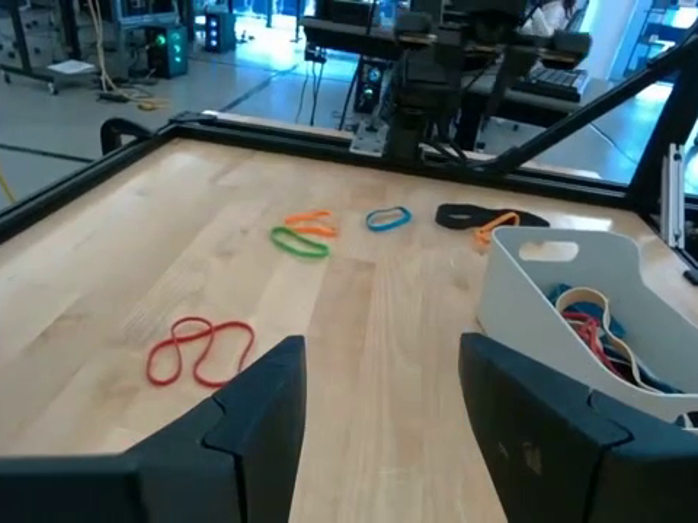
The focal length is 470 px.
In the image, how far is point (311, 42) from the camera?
125.4 centimetres

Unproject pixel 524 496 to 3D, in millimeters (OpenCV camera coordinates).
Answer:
(29, 39, 79)

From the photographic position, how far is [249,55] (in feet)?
17.062

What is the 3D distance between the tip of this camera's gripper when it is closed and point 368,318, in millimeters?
292

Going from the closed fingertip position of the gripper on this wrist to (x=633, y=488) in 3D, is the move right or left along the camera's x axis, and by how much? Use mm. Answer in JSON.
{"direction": "right", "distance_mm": 25}

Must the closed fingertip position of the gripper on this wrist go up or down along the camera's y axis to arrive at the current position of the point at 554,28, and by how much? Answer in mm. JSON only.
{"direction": "up", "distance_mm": 240}

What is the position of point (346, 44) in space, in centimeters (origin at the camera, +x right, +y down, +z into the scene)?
(-0.7, -56.5, 122.7)

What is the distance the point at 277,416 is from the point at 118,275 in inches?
15.09

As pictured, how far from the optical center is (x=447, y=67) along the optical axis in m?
0.472

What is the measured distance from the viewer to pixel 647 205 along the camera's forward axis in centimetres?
69.2

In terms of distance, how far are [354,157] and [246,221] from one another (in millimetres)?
261

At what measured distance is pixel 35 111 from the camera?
3.171 m

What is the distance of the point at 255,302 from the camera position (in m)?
0.399

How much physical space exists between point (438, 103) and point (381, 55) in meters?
0.607

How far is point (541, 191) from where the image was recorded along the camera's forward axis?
0.715m

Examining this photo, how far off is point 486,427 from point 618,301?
1.281ft

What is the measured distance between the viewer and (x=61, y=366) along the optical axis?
0.311 m

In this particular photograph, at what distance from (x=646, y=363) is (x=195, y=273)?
391mm

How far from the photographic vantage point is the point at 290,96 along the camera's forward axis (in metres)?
3.768

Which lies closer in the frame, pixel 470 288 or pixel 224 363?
pixel 224 363

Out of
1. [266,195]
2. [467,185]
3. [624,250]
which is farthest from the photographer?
[467,185]

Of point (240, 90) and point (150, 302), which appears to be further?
point (240, 90)

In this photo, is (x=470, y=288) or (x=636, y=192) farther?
(x=636, y=192)

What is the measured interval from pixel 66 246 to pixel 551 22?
51.4cm

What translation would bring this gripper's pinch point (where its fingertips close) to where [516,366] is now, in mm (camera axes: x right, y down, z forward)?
(23, -1, -24)

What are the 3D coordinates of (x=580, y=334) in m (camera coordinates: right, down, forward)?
(0.170, 0.054, 0.349)

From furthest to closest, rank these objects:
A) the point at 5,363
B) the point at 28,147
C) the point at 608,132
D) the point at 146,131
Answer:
1. the point at 608,132
2. the point at 28,147
3. the point at 146,131
4. the point at 5,363
